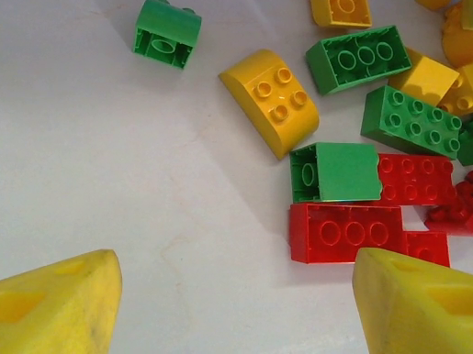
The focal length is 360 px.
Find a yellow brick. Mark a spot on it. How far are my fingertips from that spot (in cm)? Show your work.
Where the fingertips would meet: pixel (237, 267), depth ~ 9.4 cm
Yellow brick: pixel (262, 83), depth ~ 20.4 cm
Ahead = object depth - fingertip depth = 20.4 - 9.4 = 11.0 cm
Right of the fingertips ~ 1.6 cm
Down from the fingertips ~ -6.3 cm
Straight-line distance = sqrt(ahead**2 + right**2 + down**2) = sqrt(11.0**2 + 1.6**2 + (-6.3)**2) = 12.8 cm
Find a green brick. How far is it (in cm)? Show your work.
Pixel: (399, 120)
Opposite edges: (364, 106), (459, 143)
Span in pixels = sqrt((459 - 364)**2 + (143 - 106)**2) = 102 px
Real span ~ 6.6 cm
Depth = focal length * real span / span in pixels = 360 * 6.6 / 102 = 23.3 cm
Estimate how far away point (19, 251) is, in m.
0.168
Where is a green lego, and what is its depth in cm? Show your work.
Pixel: (168, 28)
Opposite edges: (137, 21), (195, 41)
Span in pixels = sqrt((195 - 137)**2 + (41 - 21)**2) = 61 px
Real span ~ 3.0 cm
Depth = focal length * real span / span in pixels = 360 * 3.0 / 61 = 17.7 cm
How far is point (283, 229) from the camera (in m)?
0.211
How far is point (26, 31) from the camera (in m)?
0.191
